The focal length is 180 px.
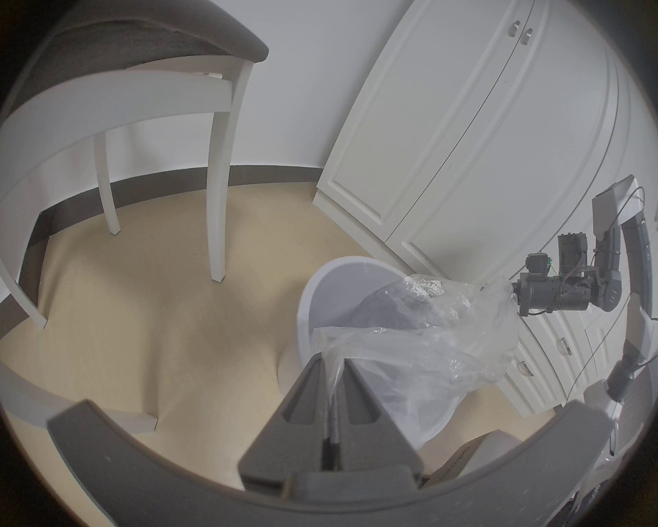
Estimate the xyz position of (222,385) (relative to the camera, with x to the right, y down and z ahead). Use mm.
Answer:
(-188, 215, 248)

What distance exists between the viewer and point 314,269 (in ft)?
1.786

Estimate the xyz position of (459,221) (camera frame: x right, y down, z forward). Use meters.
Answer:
(0.407, -0.133, 0.467)

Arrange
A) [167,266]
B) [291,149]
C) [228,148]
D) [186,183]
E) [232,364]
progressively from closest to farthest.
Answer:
1. [228,148]
2. [232,364]
3. [167,266]
4. [186,183]
5. [291,149]

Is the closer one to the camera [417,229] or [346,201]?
[417,229]

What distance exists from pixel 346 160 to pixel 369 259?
55.4 centimetres

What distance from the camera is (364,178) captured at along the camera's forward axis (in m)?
0.621

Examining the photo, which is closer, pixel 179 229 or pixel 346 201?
pixel 179 229

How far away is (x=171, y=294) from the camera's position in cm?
30.4

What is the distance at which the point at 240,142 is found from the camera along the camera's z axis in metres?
0.551

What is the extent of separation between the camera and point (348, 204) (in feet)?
2.293

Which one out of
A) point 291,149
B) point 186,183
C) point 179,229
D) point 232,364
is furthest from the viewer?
point 291,149

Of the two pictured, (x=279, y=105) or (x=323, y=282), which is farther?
(x=279, y=105)

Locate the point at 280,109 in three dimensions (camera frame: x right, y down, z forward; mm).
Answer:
(-190, -608, 550)

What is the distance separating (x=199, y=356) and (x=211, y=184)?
11.77 inches

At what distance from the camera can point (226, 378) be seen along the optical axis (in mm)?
259

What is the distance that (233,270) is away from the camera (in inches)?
16.44

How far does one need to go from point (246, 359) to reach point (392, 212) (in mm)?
612

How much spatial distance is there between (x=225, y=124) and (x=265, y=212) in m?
0.482

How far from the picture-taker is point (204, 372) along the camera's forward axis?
9.70 inches

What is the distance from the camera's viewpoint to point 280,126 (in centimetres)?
61.2

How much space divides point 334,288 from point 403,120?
59.4 cm

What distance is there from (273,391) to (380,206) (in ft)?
2.088
